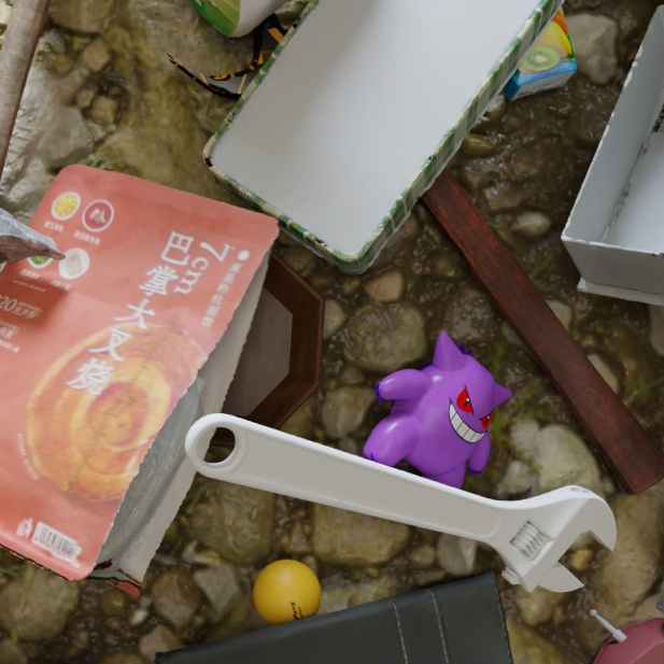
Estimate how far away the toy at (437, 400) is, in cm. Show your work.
Edge pixels: (442, 331), (393, 466)
Real size ≈ 8.4 cm
Size in the image = √((442 − 393)² + (466 − 331)²) = 144 px
Focal length ≈ 990 px
Distance from the camera = focal length × real size ÷ size in the image = 990 × 8.4 ÷ 144 = 57.8 cm
